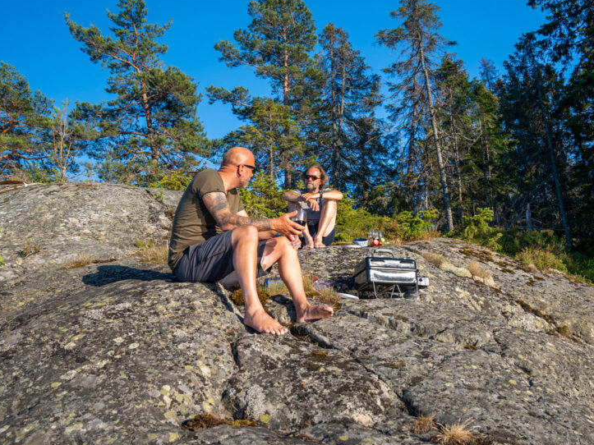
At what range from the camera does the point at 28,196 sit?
9.51 metres

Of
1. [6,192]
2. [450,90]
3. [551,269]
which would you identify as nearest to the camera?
[551,269]

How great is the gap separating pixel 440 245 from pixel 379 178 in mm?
15781

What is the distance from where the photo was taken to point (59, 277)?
21.1ft

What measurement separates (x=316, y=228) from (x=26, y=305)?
164 inches

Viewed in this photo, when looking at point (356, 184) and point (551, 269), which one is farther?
point (356, 184)

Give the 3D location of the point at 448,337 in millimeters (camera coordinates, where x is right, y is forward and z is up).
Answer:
(1563, 4191, -1178)

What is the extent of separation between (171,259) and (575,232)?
2461 centimetres

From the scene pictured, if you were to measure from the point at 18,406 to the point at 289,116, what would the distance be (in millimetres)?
18646

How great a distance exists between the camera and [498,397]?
3.12 metres

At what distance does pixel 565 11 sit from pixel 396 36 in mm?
6720

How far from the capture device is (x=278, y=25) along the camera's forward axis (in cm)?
2580

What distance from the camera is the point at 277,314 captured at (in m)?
4.48

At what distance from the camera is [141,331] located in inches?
145

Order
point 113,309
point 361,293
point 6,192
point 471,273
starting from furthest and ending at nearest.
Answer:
point 6,192, point 471,273, point 361,293, point 113,309

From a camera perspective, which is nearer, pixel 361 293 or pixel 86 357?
pixel 86 357

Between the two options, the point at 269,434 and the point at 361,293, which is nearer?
the point at 269,434

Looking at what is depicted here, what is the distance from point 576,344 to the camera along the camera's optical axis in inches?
178

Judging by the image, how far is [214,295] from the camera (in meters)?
4.54

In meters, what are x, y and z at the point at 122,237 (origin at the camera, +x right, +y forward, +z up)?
(-3.40, 8.76, -0.29)

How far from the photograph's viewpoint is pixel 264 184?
11.7m

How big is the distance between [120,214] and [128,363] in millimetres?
6642

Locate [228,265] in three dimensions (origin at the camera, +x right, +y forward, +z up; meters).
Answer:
(-0.67, 4.37, -0.43)
